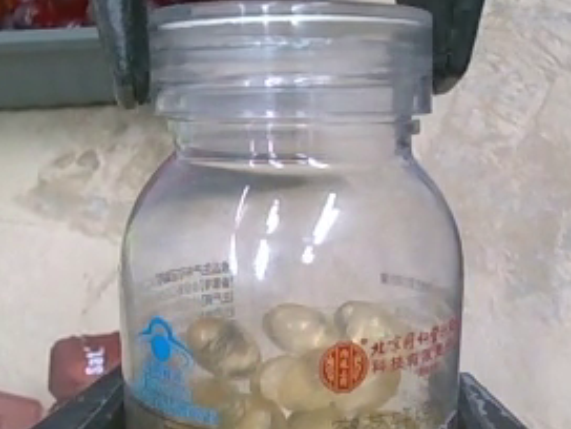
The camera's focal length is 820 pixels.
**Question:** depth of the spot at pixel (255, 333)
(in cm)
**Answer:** Estimated at 10.1 cm.

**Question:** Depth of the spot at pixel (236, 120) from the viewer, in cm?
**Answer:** About 10.2 cm.

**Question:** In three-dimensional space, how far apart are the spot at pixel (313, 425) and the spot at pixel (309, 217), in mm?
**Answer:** Around 26 mm.

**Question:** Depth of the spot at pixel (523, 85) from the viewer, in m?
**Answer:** Somewhere near 0.476 m.

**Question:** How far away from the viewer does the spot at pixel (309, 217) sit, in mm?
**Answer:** Maybe 102 mm.

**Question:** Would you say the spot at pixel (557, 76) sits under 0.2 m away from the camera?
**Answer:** No.

